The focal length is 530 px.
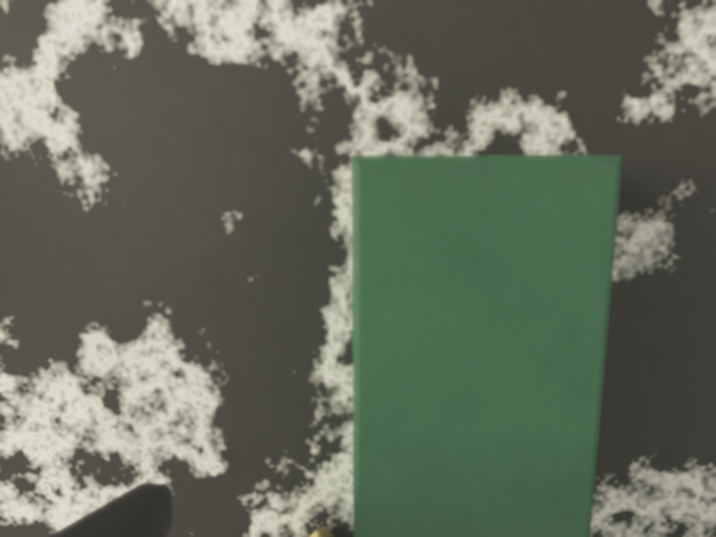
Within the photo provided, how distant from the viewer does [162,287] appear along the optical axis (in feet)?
0.422

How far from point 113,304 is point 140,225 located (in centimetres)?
2.1

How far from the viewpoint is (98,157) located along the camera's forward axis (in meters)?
0.123

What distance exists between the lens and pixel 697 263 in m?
0.123

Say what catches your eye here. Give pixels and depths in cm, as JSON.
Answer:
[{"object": "block", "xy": [480, 341], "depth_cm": 9.2}]

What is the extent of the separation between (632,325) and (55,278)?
0.463ft

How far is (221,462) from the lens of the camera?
137mm

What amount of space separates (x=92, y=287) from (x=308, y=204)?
0.188ft

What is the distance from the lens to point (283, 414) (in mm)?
134

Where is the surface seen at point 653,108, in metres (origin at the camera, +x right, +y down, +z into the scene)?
(0.066, -0.036, 0.118)

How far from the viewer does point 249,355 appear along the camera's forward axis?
13.1 cm

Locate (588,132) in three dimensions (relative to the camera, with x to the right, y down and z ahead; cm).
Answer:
(5.2, -3.1, 11.9)

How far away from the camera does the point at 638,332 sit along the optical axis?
0.127m

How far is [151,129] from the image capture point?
12.2 centimetres

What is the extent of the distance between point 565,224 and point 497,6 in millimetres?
57
